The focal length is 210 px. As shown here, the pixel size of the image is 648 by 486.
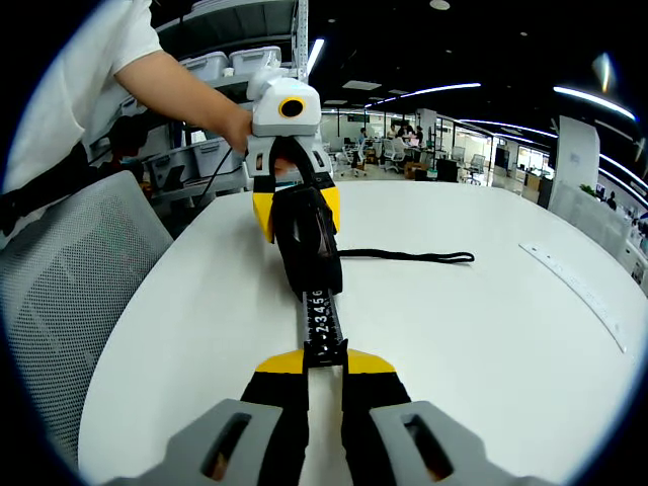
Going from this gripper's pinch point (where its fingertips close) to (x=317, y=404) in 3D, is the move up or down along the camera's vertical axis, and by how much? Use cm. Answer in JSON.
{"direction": "down", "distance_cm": 2.9}

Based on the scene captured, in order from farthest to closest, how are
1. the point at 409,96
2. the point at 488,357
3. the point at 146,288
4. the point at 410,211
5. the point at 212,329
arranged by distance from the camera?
the point at 409,96
the point at 410,211
the point at 146,288
the point at 212,329
the point at 488,357

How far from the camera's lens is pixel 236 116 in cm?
23.6

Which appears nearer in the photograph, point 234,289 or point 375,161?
point 234,289

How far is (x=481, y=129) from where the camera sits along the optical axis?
4.434 m

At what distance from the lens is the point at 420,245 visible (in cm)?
26.6

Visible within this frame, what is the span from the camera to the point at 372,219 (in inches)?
13.56

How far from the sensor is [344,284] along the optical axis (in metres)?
0.203

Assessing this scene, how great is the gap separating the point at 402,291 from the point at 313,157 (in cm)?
17.7

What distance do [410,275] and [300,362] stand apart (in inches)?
6.24

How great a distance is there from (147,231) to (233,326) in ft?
0.817

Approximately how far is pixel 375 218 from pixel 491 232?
22.4cm

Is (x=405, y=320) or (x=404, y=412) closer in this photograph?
(x=404, y=412)

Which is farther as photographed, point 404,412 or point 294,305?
point 294,305

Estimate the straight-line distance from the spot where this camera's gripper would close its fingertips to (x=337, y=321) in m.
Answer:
0.018

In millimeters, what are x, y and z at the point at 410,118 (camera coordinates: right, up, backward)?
(2389, 3826, -4995)

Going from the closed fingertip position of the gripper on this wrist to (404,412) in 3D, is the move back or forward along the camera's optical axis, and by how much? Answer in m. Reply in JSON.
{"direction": "back", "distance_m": 0.075}

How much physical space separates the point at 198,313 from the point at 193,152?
1298mm

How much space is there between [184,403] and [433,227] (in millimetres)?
377

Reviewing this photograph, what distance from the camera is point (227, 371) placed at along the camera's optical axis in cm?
11.9

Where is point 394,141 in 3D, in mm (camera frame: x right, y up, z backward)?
(1570, 2601, -4409)

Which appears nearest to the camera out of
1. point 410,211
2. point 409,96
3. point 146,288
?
point 146,288

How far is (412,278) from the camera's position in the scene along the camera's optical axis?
0.206 m

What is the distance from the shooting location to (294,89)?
6.90 inches

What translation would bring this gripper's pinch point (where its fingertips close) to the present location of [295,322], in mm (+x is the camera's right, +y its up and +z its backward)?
(-30, 5, -37)

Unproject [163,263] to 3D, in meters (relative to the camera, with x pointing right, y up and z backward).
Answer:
(-0.232, -0.018, -0.237)

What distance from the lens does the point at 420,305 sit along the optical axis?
0.172 metres
